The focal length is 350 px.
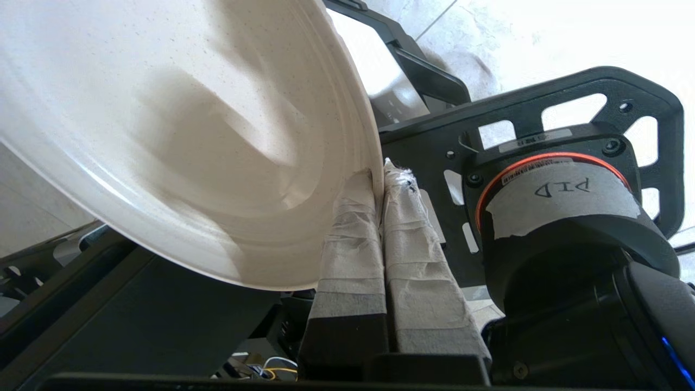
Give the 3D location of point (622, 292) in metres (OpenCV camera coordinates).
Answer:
(0.113, 0.040, 0.145)

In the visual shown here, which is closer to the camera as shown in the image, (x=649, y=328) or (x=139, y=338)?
(x=649, y=328)

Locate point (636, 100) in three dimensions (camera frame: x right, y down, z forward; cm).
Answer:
(17.6, -5.9, 21.4)

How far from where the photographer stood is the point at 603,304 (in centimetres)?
14.8

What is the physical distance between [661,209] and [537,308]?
0.540 feet

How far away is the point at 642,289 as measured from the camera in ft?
0.459

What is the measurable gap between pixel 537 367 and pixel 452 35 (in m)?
0.585

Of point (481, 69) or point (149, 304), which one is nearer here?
point (149, 304)

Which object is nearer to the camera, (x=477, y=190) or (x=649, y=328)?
(x=649, y=328)

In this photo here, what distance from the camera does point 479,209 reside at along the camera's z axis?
24.9 cm

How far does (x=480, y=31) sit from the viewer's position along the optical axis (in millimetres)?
593

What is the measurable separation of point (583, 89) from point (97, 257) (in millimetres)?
414

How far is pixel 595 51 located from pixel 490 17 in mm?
182

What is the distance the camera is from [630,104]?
0.715 feet

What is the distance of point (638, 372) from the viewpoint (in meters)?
0.129

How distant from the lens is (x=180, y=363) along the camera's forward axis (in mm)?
295

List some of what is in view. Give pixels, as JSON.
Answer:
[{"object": "plate", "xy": [190, 136]}]

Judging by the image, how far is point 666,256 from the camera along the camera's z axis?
0.174 m
